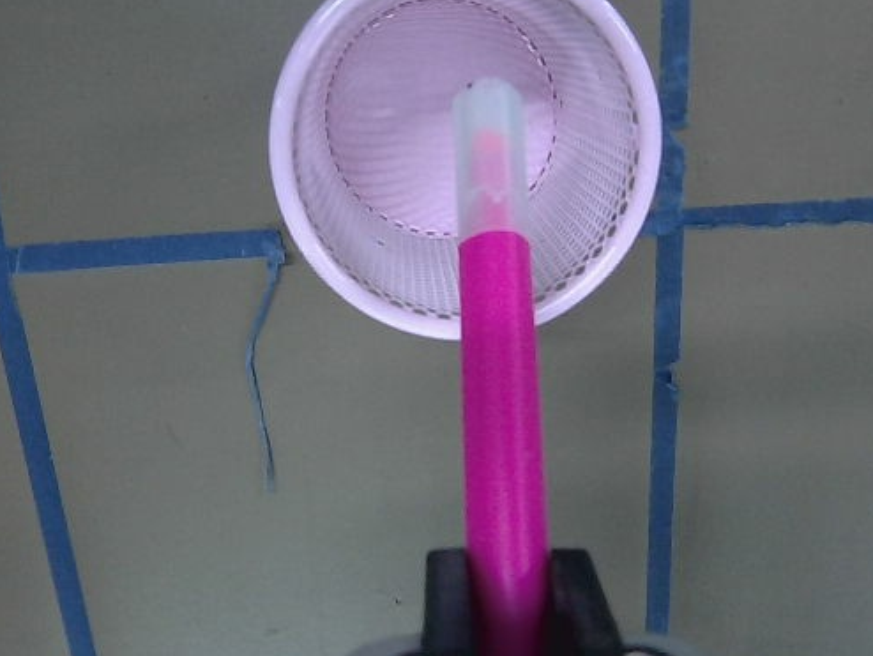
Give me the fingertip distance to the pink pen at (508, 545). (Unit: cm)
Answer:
~2.0 centimetres
